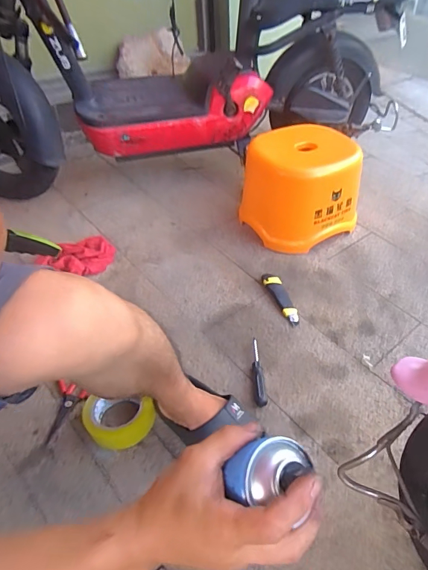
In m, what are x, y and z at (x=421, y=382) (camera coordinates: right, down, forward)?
(0.258, 0.120, 0.455)

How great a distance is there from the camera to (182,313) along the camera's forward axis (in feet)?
3.026

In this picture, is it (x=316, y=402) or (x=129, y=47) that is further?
(x=129, y=47)

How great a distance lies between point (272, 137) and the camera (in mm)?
1042

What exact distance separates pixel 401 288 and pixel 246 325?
0.401m

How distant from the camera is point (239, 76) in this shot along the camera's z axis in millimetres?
1117

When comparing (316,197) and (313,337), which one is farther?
(316,197)

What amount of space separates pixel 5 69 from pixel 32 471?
855mm

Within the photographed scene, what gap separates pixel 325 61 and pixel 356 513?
116.5 cm

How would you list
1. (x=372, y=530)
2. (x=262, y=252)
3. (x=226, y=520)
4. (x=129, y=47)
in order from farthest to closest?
(x=129, y=47) → (x=262, y=252) → (x=372, y=530) → (x=226, y=520)

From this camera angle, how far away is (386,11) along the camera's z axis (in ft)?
3.801

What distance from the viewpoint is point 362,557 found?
1.810ft

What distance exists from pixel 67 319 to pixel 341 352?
61.6 cm

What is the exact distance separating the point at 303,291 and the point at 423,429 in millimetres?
517

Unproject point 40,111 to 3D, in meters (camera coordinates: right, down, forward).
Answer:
(-0.395, -0.410, 1.066)

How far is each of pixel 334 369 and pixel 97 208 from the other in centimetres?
81.4

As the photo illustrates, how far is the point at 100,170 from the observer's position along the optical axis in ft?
4.589

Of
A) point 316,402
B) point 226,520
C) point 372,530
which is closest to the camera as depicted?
point 226,520

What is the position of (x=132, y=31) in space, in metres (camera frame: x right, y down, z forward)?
(-0.243, -0.836, 1.431)

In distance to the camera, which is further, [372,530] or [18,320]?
[372,530]

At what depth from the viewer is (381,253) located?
3.394 ft

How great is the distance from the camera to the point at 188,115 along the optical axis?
1.112 metres

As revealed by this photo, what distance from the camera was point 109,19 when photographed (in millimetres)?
1396
